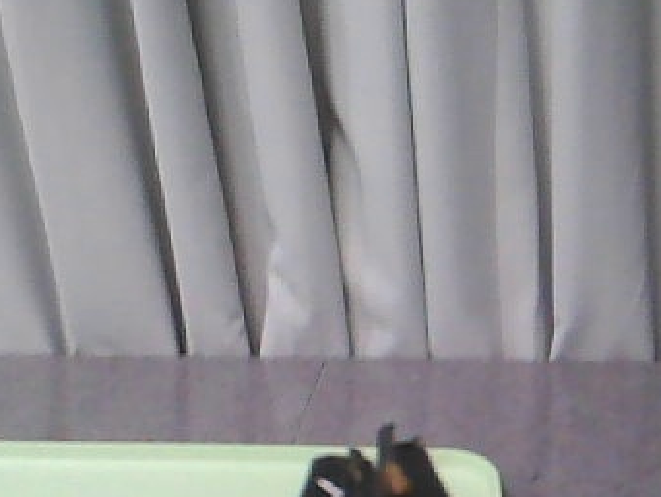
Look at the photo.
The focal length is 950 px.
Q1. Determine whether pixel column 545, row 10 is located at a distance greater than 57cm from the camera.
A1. Yes.

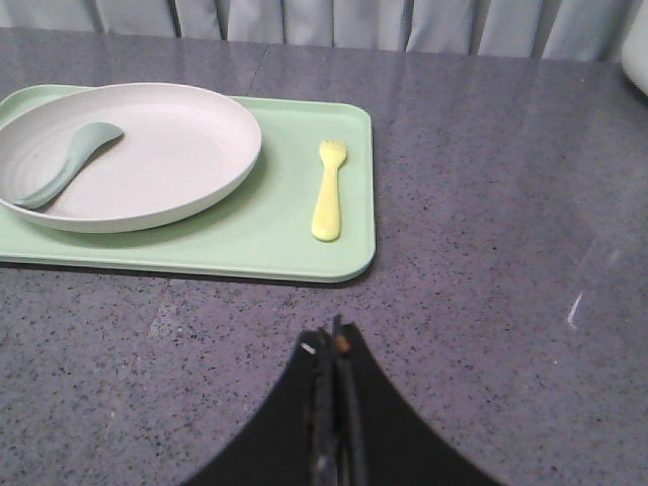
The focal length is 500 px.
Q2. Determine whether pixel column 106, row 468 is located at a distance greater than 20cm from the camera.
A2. Yes.

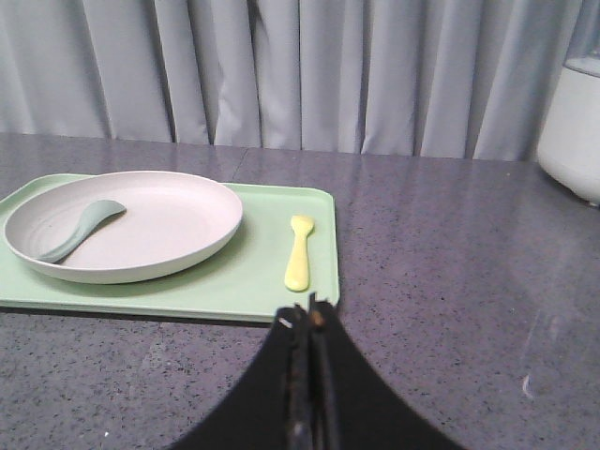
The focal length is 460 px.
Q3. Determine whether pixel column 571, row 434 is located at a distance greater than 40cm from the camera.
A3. No.

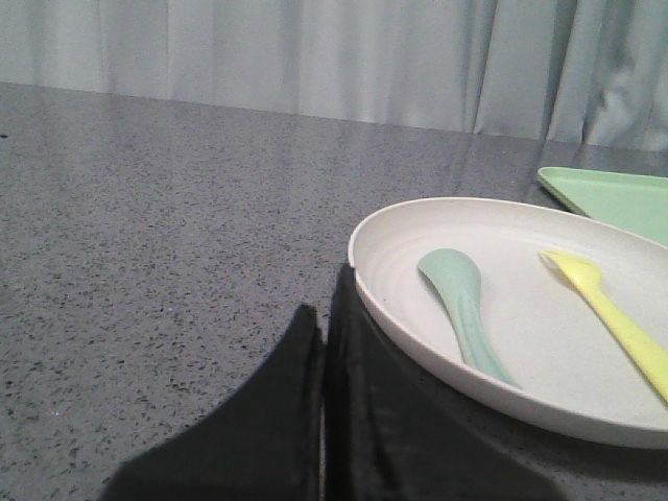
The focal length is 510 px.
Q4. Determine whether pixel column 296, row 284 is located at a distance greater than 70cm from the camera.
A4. No.

